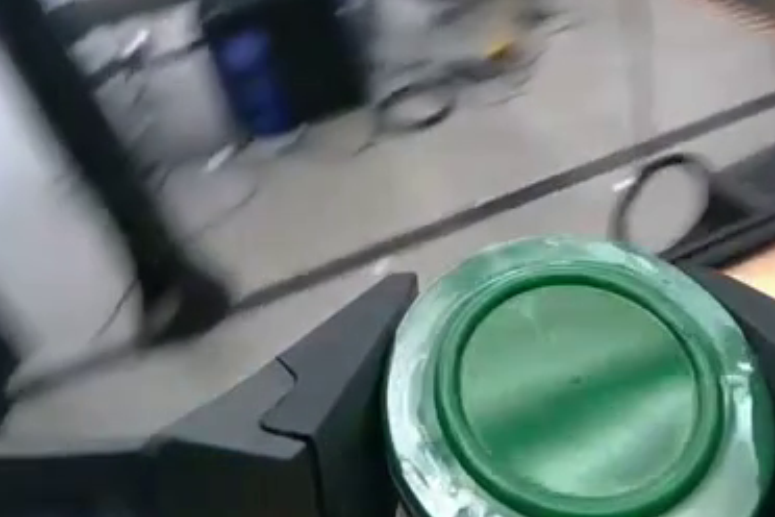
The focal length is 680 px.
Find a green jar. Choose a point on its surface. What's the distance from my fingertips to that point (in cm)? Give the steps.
Where the fingertips would meet: pixel (543, 308), depth ≈ 11.0 cm
Green jar: pixel (578, 399), depth ≈ 7.5 cm
Ahead = object depth − fingertip depth = 7.5 − 11.0 = -3.5 cm
Right of the fingertips ≈ 0.1 cm
Down from the fingertips ≈ 0.4 cm
Total distance = √(ahead² + right² + down²) = √((-3.5)² + 0.1² + 0.4²) = 3.5 cm
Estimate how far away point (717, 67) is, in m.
2.406
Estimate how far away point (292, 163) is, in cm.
223.4
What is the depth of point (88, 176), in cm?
142.3
